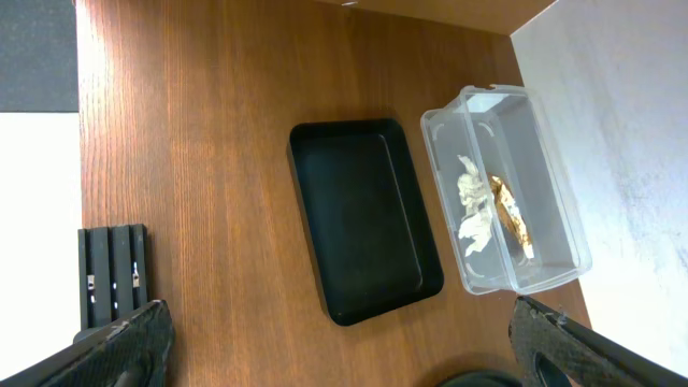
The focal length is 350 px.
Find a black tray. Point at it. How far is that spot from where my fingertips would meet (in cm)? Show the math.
Where the fingertips would meet: pixel (342, 317), depth ~ 9.5 cm
Black tray: pixel (378, 268), depth ~ 51.6 cm
Ahead = object depth - fingertip depth = 51.6 - 9.5 = 42.1 cm
Right of the fingertips ~ 5.0 cm
Down from the fingertips ~ 7.6 cm
Straight-line distance = sqrt(ahead**2 + right**2 + down**2) = sqrt(42.1**2 + 5.0**2 + 7.6**2) = 43.1 cm
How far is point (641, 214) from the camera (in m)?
0.59
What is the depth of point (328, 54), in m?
0.57
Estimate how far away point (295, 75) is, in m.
0.53
